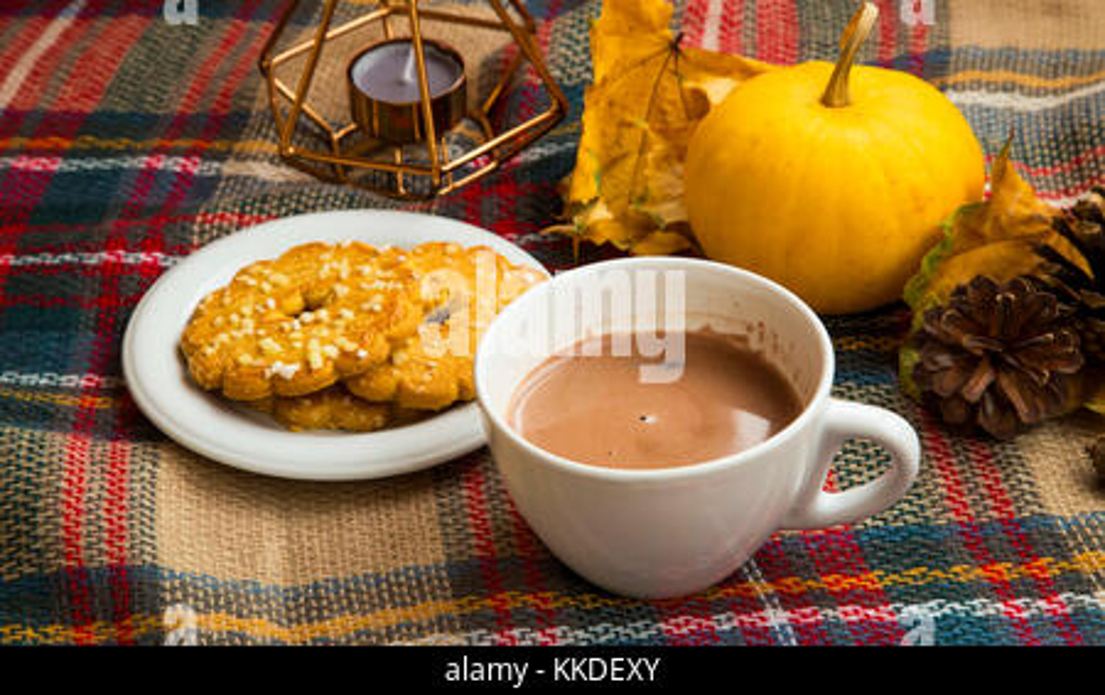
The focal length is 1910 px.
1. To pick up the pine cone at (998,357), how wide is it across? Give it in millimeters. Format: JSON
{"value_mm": 48}
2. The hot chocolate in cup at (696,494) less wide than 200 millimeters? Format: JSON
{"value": true}
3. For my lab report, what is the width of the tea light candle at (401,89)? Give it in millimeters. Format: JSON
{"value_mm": 41}
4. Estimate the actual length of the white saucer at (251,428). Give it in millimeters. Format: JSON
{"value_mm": 126}
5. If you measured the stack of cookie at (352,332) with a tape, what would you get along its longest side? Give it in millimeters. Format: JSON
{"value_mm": 108}
